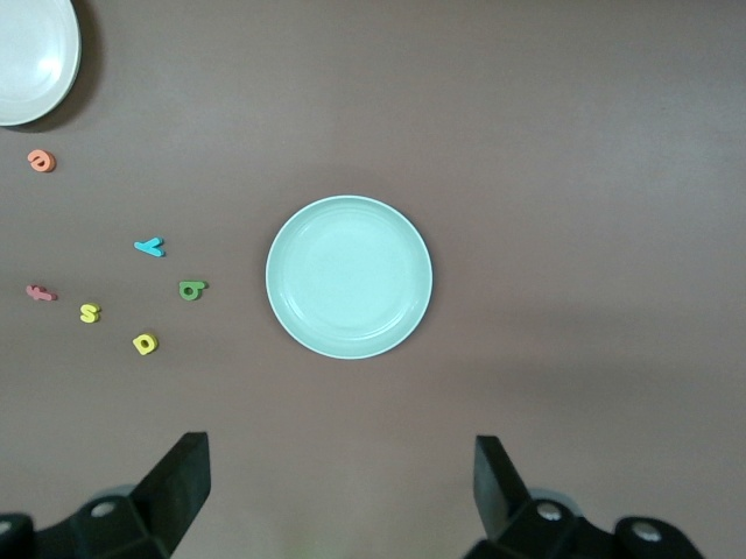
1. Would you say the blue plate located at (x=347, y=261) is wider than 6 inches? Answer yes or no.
yes
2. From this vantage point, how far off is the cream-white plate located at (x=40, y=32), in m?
about 0.514 meters
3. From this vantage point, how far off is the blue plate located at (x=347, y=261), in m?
about 0.551 meters
